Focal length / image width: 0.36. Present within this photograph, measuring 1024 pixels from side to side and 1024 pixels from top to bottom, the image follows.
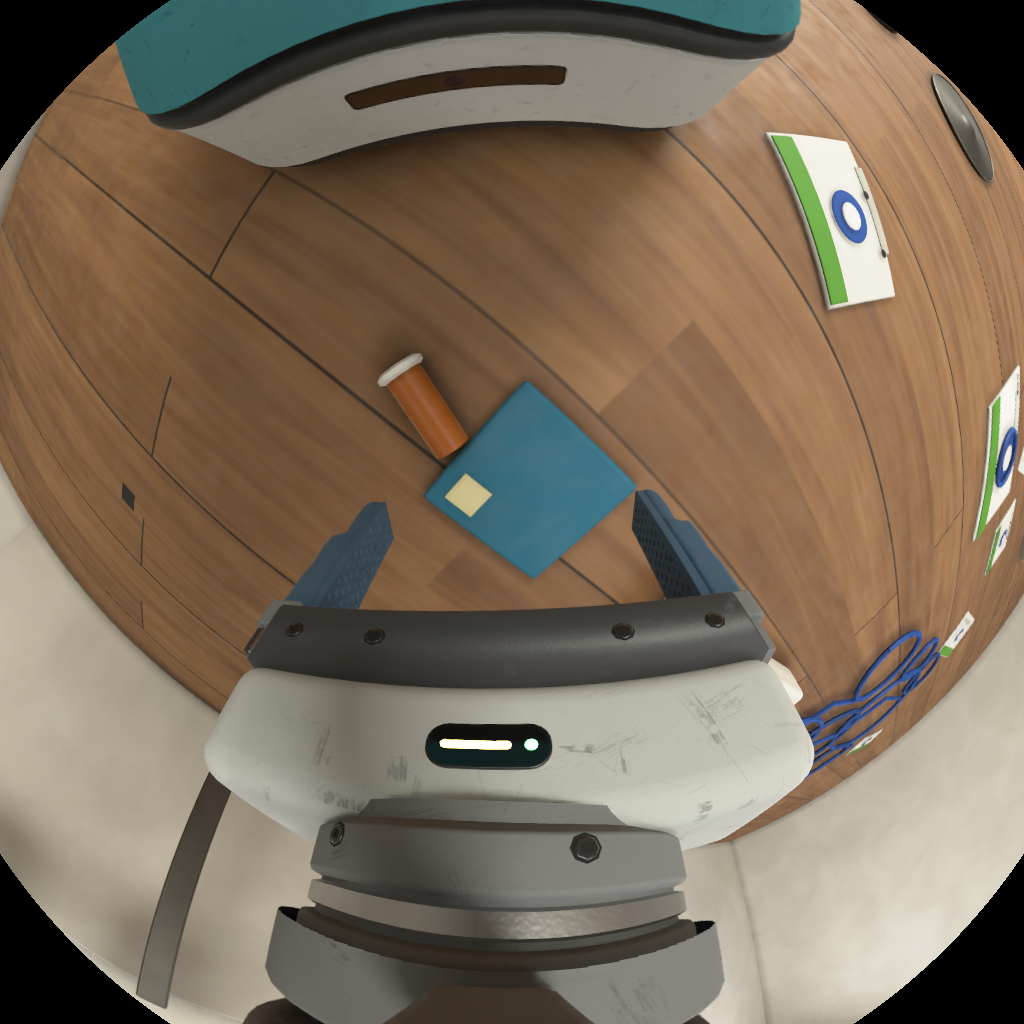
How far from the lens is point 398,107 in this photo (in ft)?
0.443

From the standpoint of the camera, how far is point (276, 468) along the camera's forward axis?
37.1cm

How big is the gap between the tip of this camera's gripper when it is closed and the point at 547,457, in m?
0.203

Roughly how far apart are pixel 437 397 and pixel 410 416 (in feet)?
0.097

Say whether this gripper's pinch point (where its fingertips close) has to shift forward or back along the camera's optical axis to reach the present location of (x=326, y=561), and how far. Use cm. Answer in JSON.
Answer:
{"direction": "back", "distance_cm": 4.6}

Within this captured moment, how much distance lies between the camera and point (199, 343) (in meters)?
0.296

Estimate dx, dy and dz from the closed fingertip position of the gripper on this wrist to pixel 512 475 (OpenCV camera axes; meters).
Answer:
(0.001, -0.038, 0.202)

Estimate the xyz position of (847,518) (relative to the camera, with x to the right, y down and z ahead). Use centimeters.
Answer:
(50.1, 1.0, 39.4)

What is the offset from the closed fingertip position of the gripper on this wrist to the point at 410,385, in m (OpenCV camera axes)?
(-0.087, -0.111, 0.136)

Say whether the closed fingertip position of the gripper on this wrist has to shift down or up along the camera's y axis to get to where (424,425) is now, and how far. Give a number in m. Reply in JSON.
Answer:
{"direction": "up", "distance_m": 0.078}

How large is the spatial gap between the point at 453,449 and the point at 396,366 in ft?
0.295

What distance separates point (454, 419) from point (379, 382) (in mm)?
77

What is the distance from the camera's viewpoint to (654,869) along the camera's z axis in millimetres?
28

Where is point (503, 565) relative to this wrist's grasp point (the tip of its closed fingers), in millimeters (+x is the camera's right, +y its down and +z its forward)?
(-9, 61, 263)

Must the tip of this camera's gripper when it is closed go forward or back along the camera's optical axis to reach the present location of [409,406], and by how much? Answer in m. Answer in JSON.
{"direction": "forward", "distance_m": 0.145}

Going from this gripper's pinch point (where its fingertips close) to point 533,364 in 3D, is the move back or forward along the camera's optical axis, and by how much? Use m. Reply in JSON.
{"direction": "forward", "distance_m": 0.160}

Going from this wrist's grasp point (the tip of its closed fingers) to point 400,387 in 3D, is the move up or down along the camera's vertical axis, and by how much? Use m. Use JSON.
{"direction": "up", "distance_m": 0.109}

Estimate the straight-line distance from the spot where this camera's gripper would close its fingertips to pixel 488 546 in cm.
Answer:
24.7

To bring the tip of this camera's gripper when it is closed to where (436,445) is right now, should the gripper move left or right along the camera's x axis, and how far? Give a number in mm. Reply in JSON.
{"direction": "left", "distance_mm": 67}

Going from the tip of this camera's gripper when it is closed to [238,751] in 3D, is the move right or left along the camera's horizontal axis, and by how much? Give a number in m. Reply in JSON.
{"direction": "left", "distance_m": 0.046}
